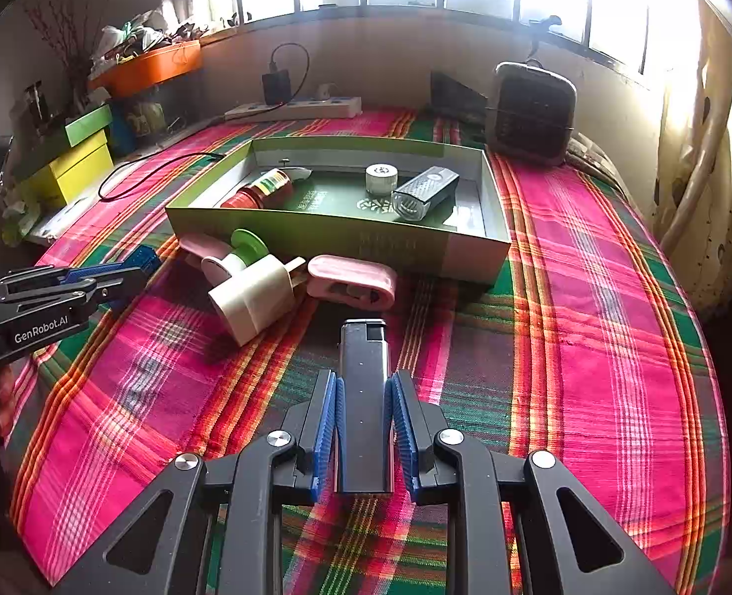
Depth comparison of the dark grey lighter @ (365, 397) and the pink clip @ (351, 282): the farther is the pink clip.
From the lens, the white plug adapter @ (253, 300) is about 13.9 cm away.
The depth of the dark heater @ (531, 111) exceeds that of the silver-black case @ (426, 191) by 7.3 cm.
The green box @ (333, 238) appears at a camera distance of 18.0 cm.
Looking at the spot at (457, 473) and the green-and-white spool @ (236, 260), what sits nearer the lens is the spot at (457, 473).
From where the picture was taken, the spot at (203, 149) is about 38.3 cm away.
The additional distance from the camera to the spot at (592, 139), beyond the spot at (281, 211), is 23.3 cm.
